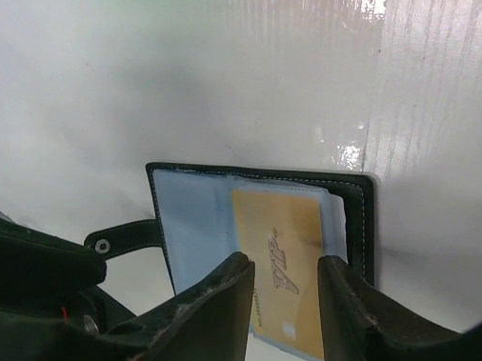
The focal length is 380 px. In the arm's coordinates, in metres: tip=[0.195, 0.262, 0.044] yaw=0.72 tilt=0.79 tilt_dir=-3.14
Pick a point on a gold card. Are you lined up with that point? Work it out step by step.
Gold card: at (277, 224)
Going straight down, the gripper lands at: (318, 240)
Gap right in the picture: about -0.023 m
Gap up in the picture: about 0.003 m
Picture right, in the arm's axes = (cos(yaw), sin(yaw)) = (cos(0.72), sin(0.72)) = (0.752, 0.659)
Picture up, in the arm's axes = (-sin(yaw), cos(yaw)) = (-0.659, 0.752)
Move = gap right * picture right + gap up * picture up = -0.023 * (0.752, 0.659) + 0.003 * (-0.659, 0.752) = (-0.019, -0.013) m
Goal = tip + move = (0.195, 0.262) + (-0.019, -0.013) = (0.176, 0.249) m
Length of the move = sqrt((-0.019)^2 + (-0.013)^2) = 0.023 m
Lined up (within 0.02 m)? 0.023 >= 0.02, so no
